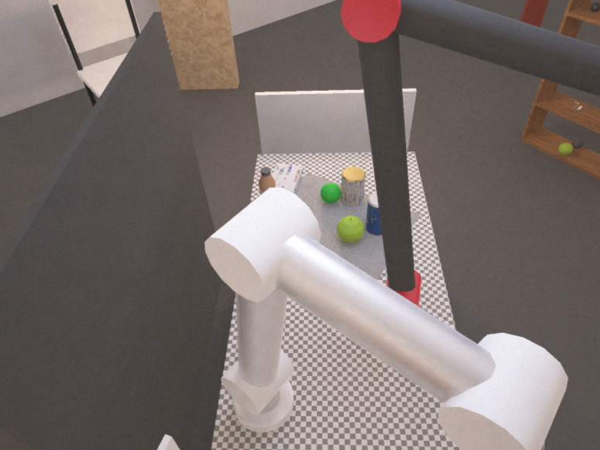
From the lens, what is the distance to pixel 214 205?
8.239 feet

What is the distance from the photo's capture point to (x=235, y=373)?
36.21 inches

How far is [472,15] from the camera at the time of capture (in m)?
0.655

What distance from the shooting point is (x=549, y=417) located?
493 mm

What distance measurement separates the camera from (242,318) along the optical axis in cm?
70.6

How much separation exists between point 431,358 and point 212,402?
141.1 centimetres

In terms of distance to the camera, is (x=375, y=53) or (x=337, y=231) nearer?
(x=375, y=53)

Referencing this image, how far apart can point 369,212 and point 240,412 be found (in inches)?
25.60

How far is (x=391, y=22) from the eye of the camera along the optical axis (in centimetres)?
65.1

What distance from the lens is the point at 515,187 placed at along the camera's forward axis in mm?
2507

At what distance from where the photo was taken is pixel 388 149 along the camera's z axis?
0.816 m

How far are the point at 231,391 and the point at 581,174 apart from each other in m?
2.404

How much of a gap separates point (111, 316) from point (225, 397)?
0.316 metres

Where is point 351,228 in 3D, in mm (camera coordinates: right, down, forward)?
(147, 9, 1338)

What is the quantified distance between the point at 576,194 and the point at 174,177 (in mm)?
2081

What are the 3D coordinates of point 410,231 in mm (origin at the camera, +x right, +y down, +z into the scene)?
(229, 13, 969)

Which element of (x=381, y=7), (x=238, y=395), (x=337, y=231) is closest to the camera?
(x=381, y=7)

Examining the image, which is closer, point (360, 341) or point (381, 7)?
point (360, 341)

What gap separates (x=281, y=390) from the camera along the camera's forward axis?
1040 millimetres

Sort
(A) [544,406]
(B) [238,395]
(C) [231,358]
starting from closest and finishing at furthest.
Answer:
1. (A) [544,406]
2. (B) [238,395]
3. (C) [231,358]

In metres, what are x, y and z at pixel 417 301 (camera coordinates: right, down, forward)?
(0.272, 0.178, 1.083)

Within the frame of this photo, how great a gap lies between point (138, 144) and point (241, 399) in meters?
0.688
